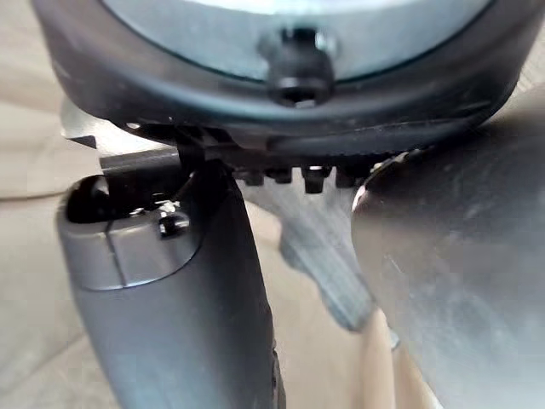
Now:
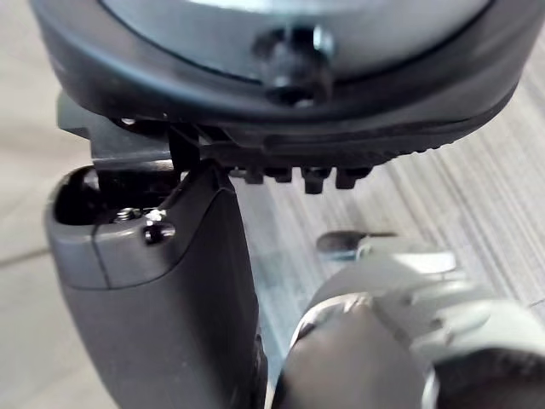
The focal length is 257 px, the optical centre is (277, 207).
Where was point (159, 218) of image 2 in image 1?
moved
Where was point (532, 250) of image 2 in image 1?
out of view
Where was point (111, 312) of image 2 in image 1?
moved
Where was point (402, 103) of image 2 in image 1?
on the gripper
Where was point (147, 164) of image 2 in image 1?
moved
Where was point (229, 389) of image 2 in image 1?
on the gripper
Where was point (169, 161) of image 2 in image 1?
moved
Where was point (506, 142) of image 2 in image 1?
hidden
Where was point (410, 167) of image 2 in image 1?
hidden
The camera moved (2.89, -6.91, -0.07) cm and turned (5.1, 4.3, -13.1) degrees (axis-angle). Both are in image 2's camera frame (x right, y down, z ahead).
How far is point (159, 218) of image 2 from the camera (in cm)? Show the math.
In image 1: it moved, so can't triangulate
Depth by eye ≈ 5.1 cm
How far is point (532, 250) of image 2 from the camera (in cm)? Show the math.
In image 1: out of view, so can't triangulate
Depth by eye ≈ 55.2 cm
